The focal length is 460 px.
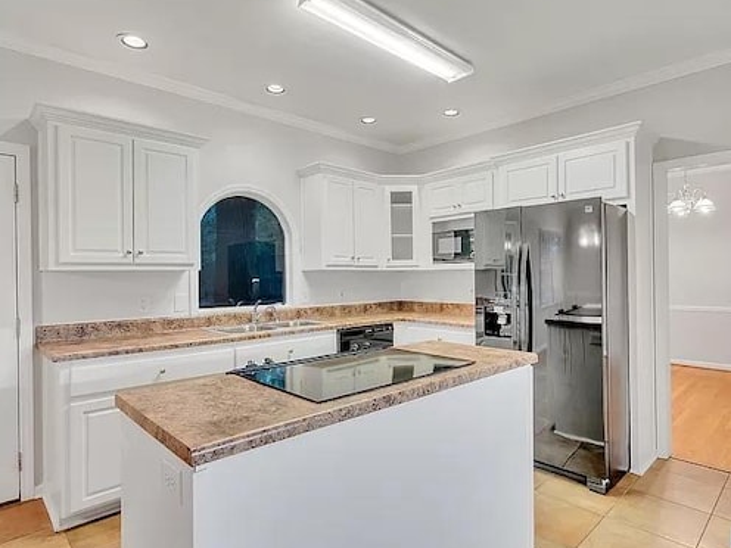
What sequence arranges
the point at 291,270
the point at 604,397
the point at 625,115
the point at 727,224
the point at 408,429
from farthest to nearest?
the point at 727,224 → the point at 291,270 → the point at 625,115 → the point at 604,397 → the point at 408,429

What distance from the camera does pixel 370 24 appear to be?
253 centimetres

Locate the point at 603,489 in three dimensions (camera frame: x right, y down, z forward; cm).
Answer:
(146, 132, 275)

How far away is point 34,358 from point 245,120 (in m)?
2.30

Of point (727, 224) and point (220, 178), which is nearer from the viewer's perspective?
point (220, 178)

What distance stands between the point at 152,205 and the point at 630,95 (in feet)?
11.5

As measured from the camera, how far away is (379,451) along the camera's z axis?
1530mm

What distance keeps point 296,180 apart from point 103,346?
87.0 inches

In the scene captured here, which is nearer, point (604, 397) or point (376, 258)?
point (604, 397)

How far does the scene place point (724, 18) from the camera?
8.16 ft

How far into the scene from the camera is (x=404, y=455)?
160cm

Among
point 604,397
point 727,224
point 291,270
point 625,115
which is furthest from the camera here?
point 727,224

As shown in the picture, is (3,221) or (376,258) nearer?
(3,221)

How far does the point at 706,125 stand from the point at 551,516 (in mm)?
2710

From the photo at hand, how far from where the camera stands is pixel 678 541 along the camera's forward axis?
7.29 feet

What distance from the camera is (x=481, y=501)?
188 cm

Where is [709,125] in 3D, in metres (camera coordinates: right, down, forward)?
(2.33, -1.00, 2.95)

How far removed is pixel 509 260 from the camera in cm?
323

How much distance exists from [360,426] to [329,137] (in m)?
3.66

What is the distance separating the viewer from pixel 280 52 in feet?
9.97

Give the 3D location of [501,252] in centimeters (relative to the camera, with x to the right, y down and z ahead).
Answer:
(99, -15, 330)

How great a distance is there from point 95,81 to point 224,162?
3.26 feet

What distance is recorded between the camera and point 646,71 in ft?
10.3
